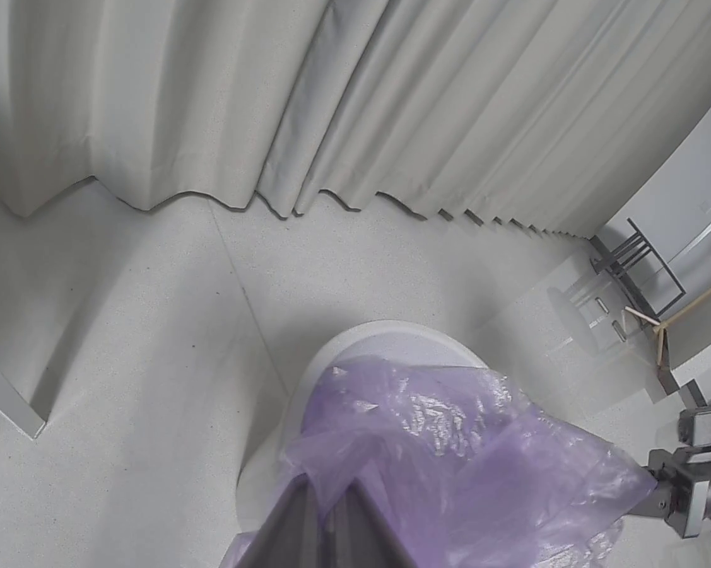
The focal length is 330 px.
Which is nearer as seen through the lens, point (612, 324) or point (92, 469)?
point (92, 469)

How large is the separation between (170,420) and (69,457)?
125 mm

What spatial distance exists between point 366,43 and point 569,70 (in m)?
0.70

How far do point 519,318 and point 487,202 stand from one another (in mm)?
467

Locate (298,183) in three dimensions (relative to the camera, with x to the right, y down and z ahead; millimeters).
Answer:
(-105, -189, 595)

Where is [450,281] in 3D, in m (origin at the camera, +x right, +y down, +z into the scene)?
(0.252, -0.008, 0.860)

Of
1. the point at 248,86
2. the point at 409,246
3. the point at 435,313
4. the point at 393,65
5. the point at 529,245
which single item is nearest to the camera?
the point at 248,86

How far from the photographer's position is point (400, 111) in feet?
2.14

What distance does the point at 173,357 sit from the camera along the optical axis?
1.248ft

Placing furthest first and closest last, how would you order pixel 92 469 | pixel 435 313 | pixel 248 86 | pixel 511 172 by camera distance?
pixel 511 172, pixel 435 313, pixel 248 86, pixel 92 469

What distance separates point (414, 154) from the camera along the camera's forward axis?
83.2cm

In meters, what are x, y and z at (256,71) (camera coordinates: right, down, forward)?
(-0.142, -0.326, 0.435)

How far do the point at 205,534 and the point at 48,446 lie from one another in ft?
0.66

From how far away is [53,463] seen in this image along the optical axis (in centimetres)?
22.6

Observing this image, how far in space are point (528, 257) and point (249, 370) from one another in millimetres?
1345

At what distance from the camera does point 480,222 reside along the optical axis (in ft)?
4.21

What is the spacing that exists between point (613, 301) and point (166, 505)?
8.512ft

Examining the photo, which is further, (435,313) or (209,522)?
(435,313)

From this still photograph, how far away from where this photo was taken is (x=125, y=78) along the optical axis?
1.153ft

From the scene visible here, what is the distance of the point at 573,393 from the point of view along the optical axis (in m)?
0.86

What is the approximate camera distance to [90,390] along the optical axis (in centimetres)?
29.7

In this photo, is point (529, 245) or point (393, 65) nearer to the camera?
point (393, 65)

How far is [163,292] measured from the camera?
43.1 cm
